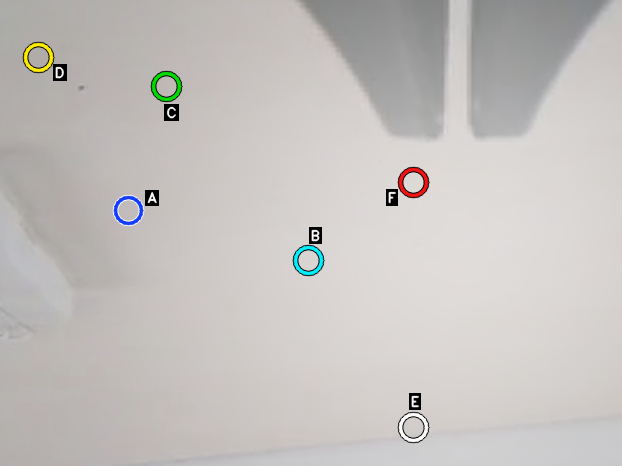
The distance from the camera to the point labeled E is 679 mm.
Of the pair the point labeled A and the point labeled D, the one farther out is the point labeled A.
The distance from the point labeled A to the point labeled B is 88 mm.
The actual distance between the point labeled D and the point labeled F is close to 157 mm.
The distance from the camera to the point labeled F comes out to 458 mm.
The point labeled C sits 413 mm from the camera.
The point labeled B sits 510 mm from the camera.
